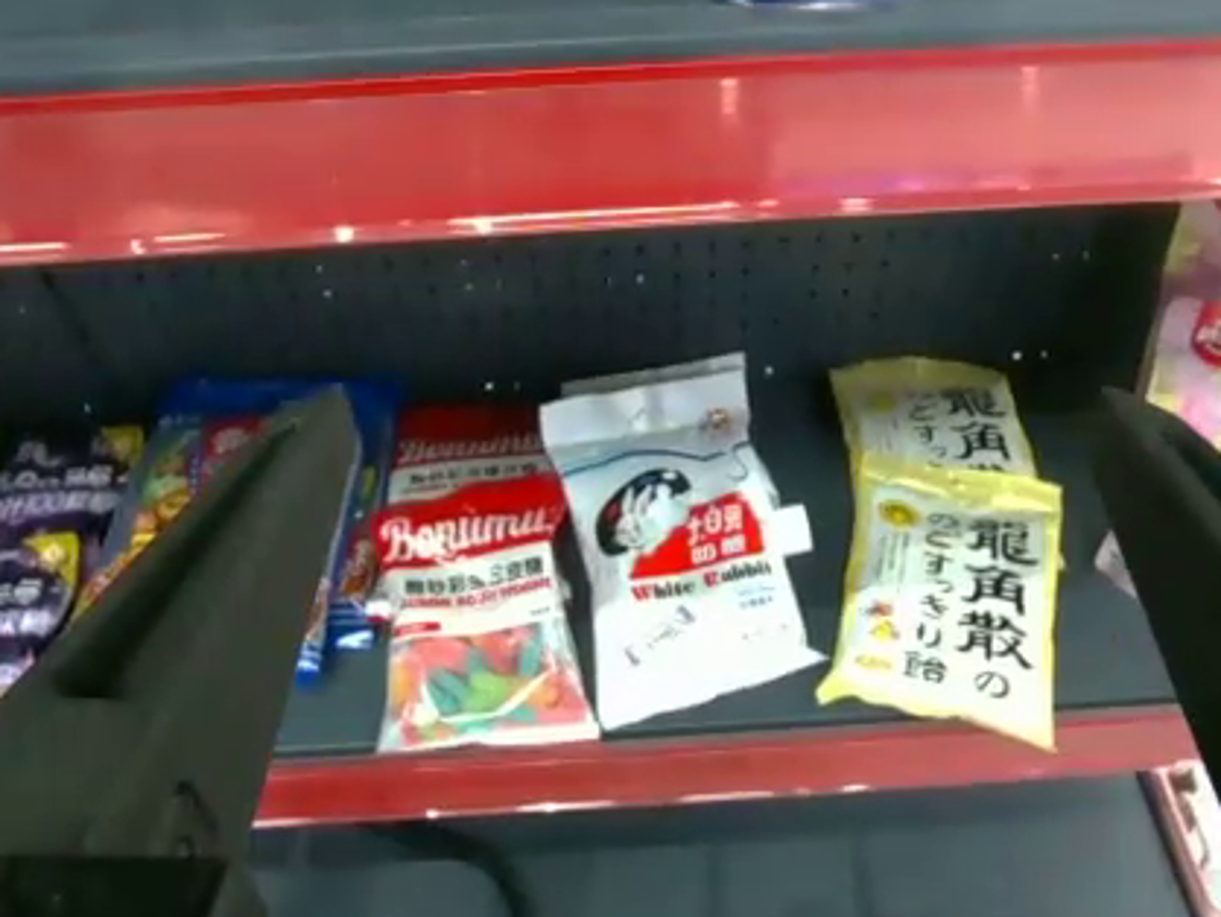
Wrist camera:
Estimate the physical length of the white packet at <699, 632> from the picture. Tell me briefly.

Looks like 20.9 centimetres.

need width of the white packet at <699, 632>
Tell me briefly.

It's about 12.6 centimetres across.

The yellow packet at <953, 559> and the white packet at <699, 632>: distance? Tell me briefly.

I get 17.1 centimetres.

width of the yellow packet at <953, 559>? Tell me briefly.

That'd be about 12.3 centimetres.

Checking: how far is the white packet at <699, 632> from my camera right now? Tell me briefly.

Somewhere near 57.7 centimetres.

